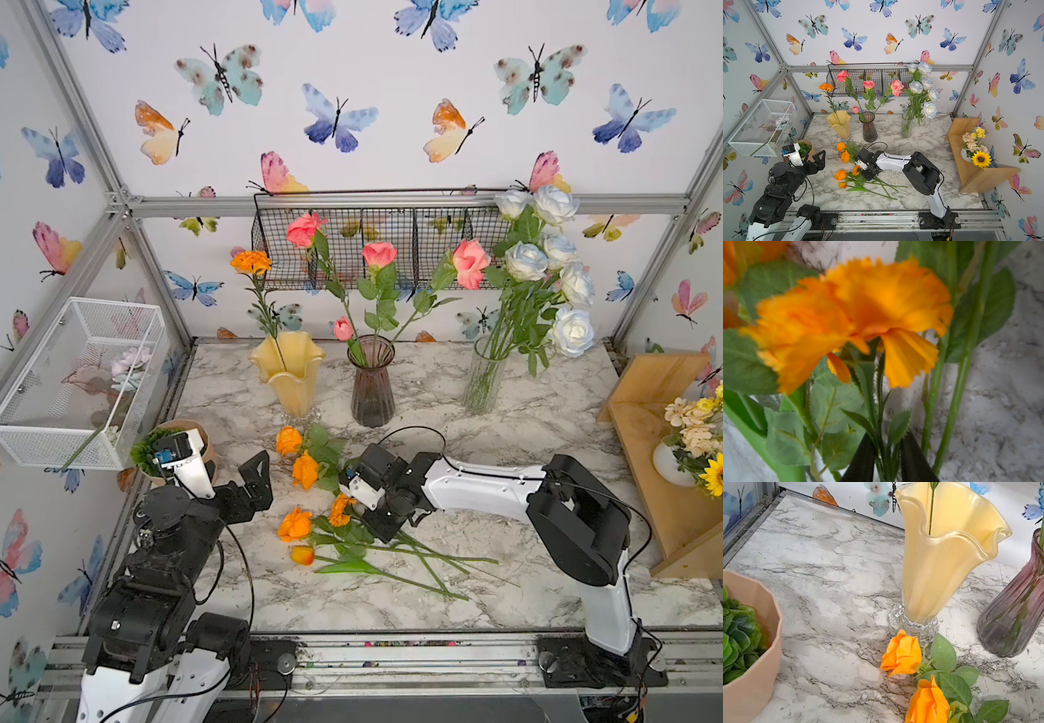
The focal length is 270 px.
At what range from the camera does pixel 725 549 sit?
54.3 centimetres

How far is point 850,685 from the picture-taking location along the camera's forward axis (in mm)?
401

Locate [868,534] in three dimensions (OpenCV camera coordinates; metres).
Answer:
(-0.026, -0.139, 0.611)

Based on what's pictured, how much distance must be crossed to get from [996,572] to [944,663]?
0.318 metres

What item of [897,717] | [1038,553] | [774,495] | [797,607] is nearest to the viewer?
[1038,553]

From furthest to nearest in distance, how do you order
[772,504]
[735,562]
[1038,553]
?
[772,504], [735,562], [1038,553]

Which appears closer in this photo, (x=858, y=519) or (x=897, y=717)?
(x=897, y=717)

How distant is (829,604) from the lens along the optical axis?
47.9 cm

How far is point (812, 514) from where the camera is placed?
2.016 ft

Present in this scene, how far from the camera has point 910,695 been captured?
0.402 metres

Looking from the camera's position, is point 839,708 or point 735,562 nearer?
point 839,708

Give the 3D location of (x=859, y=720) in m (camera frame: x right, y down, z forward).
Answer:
(-0.025, 0.143, 0.374)

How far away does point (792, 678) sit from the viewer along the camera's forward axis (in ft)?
1.306

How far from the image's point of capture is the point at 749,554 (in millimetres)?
519

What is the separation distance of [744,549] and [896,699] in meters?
0.345

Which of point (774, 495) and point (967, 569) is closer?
point (967, 569)

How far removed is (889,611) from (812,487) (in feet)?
1.142

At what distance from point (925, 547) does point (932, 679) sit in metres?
0.169

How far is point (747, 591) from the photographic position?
1.106 ft

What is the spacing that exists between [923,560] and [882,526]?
1.141 ft

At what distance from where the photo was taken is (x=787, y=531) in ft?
1.864

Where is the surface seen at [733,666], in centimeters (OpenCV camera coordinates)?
(-13.4, 5.5, 30.0)

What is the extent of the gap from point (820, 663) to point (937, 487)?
279mm
